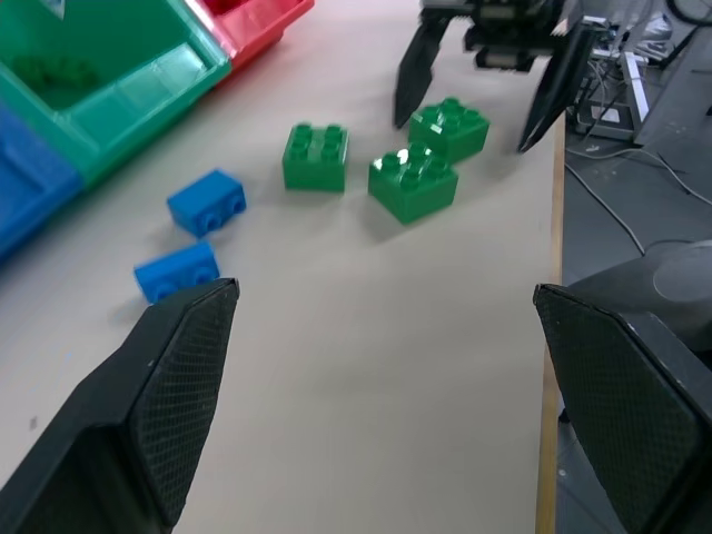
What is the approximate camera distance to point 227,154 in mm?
254

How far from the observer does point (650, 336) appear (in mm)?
71

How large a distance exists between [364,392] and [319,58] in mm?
270

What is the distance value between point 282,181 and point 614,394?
19.8 centimetres

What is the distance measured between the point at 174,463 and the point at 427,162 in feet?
0.613

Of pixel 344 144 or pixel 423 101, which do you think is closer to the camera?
pixel 344 144

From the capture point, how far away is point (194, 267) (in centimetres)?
18.1

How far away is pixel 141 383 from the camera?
61mm

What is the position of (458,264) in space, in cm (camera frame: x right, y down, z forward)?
(4.6, -0.2, 19.6)

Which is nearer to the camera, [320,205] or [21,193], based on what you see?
[21,193]

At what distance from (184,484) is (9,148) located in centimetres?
17.2

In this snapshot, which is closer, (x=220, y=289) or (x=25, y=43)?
(x=220, y=289)

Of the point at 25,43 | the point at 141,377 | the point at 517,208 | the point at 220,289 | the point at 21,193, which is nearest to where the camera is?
the point at 141,377

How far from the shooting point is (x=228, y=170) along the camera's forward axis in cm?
24.4

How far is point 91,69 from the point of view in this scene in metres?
0.286

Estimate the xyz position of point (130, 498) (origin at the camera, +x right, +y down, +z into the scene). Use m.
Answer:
(-0.032, 0.032, 0.061)

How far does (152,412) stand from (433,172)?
0.582ft

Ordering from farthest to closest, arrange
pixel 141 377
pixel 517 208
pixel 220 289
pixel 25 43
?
pixel 25 43 > pixel 517 208 > pixel 220 289 > pixel 141 377

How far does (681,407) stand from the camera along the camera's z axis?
0.060 meters

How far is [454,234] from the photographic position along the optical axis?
210 mm

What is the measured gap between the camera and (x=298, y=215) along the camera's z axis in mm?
221

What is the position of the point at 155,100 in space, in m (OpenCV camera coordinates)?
(-0.105, -0.088, 0.227)

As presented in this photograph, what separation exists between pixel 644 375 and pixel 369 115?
0.242 m
